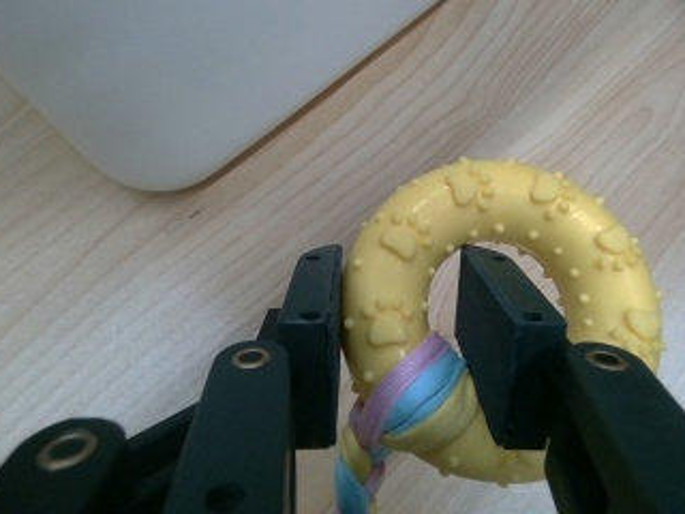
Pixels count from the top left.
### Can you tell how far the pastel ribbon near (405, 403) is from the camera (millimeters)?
74 millimeters.

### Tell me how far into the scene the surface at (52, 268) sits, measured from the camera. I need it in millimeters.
188 millimeters.

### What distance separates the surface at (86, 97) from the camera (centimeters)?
13.9 centimeters.

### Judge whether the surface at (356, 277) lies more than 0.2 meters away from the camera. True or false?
False.

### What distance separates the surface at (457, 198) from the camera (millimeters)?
84 millimeters.

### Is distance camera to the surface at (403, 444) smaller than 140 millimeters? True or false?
True.

